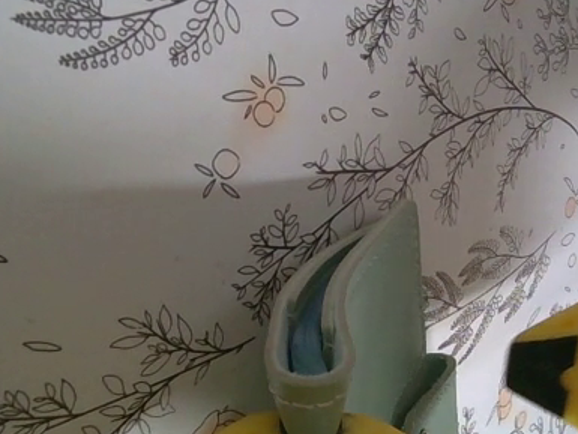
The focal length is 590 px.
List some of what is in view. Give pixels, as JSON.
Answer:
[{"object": "card holder", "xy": [355, 308]}]

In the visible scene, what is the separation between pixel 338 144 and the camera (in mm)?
128

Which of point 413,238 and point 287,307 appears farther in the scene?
point 413,238

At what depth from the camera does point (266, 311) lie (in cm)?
12.0

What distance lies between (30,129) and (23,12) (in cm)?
1.6

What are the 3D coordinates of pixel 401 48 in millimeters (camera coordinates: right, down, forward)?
(26, -39, 138)

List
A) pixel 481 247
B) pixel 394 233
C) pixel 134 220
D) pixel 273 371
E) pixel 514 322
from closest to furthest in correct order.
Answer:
pixel 273 371 < pixel 134 220 < pixel 394 233 < pixel 481 247 < pixel 514 322

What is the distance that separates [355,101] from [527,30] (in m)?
0.081

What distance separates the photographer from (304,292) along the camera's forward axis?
100 millimetres

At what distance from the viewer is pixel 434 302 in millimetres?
162

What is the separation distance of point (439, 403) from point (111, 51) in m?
0.101

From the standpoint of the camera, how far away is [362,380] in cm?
11.4

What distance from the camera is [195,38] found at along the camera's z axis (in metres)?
0.101

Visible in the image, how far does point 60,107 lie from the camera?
0.286ft

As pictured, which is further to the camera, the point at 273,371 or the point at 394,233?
the point at 394,233

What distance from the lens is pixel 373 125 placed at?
134 millimetres

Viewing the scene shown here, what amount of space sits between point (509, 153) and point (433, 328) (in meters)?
0.060

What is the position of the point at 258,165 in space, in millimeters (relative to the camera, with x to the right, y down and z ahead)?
(-6, -10, 114)
